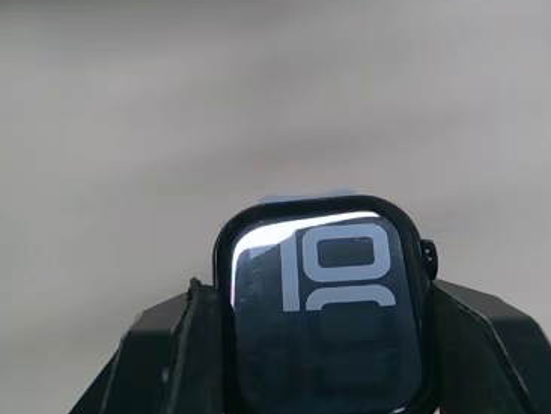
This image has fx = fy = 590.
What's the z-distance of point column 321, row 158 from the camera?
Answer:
Approximately 23.1 cm.
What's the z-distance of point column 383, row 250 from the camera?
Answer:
Approximately 9.7 cm.
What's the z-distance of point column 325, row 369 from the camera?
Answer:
Approximately 8.8 cm.
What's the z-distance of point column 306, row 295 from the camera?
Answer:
Approximately 9.3 cm.
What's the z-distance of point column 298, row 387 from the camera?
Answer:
Approximately 8.8 cm.
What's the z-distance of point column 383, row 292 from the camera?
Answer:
Approximately 9.3 cm.
